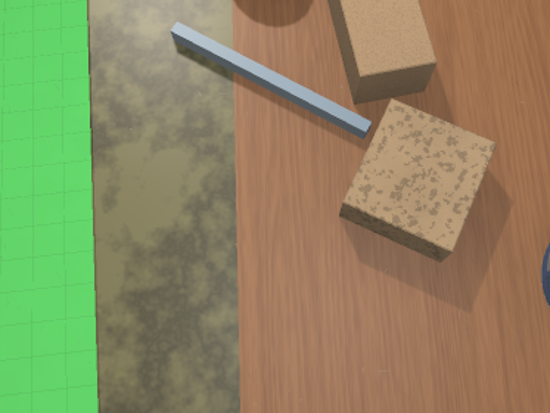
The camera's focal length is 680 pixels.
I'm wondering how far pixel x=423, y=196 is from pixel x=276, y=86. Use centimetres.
12.2 cm

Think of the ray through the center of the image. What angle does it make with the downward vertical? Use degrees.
15 degrees

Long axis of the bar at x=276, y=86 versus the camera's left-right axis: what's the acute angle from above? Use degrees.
30 degrees

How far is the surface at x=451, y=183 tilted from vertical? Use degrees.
90 degrees

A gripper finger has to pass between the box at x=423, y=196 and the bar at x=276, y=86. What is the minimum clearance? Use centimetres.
0.6 cm

